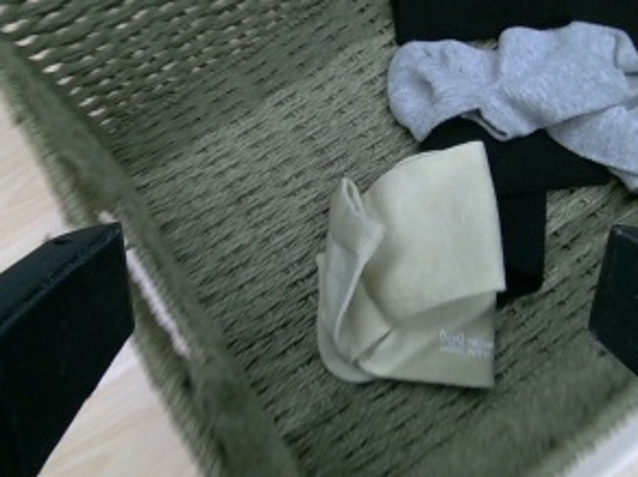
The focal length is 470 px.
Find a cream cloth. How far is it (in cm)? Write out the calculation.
Pixel: (410, 260)
Edge pixels: (411, 157), (411, 380)
Span in the image = 380 - 157 = 223 px
Actual span ≈ 11.1 cm
Depth = focal length × actual span / span in the image = 470 × 11.1 / 223 = 23.4 cm
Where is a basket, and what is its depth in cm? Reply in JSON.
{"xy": [192, 88], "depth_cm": 29.7}
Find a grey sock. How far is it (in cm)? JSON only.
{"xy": [565, 81], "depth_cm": 25.6}
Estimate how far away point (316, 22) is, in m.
0.304
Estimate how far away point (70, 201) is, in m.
0.160
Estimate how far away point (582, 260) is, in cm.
25.5
